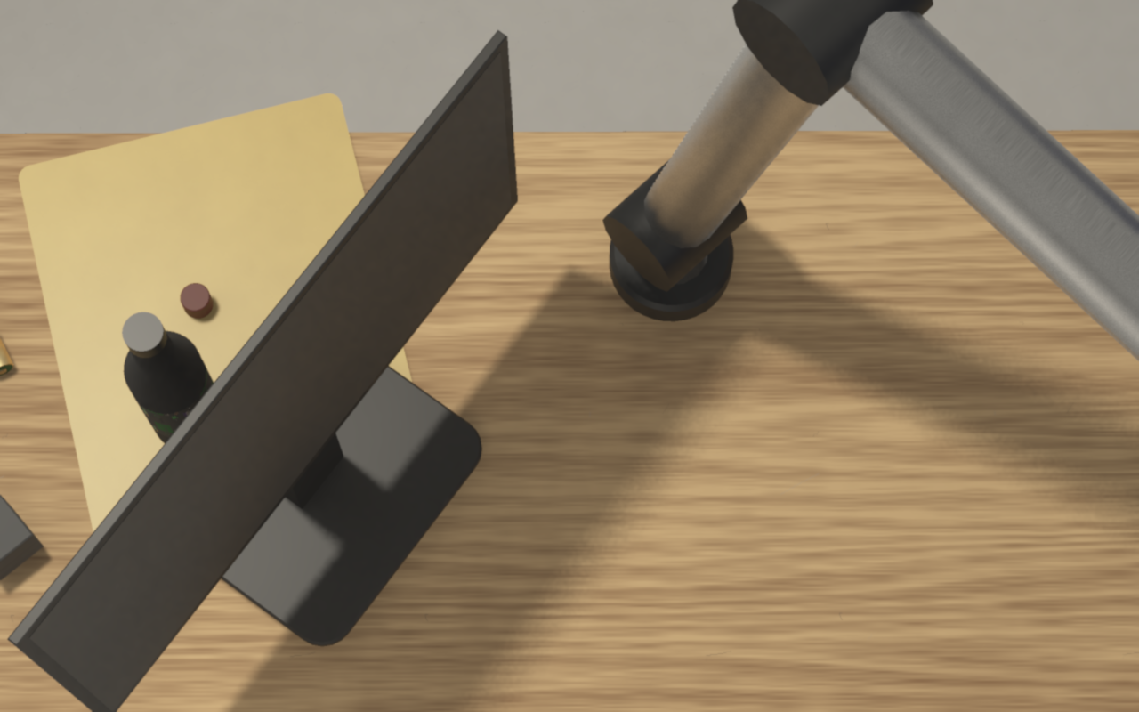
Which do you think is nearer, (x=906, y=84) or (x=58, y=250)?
(x=906, y=84)

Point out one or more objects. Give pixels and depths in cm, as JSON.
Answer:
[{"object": "monitor", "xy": [294, 424], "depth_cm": 181.0}]

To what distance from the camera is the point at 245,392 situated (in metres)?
1.659

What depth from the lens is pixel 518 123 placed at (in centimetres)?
306.9

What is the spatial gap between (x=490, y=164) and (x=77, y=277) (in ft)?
1.439

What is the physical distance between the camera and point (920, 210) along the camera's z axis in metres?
2.115

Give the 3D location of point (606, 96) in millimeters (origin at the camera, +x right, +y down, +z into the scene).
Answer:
(45, -317, 3078)

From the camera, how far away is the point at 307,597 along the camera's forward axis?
2.008 meters

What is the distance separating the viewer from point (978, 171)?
141.7 centimetres

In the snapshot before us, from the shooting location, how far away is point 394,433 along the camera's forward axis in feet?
6.716

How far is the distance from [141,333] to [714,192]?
0.430 metres

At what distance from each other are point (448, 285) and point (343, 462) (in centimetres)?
18.7

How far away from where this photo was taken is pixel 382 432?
6.716ft

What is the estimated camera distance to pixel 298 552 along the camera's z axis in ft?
6.623

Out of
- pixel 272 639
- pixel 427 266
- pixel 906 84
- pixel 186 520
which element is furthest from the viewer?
pixel 272 639

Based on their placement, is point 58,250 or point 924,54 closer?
point 924,54

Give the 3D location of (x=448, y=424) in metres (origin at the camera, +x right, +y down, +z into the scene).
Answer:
(-0.099, 0.056, 2.049)

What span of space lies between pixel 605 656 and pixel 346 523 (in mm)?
233
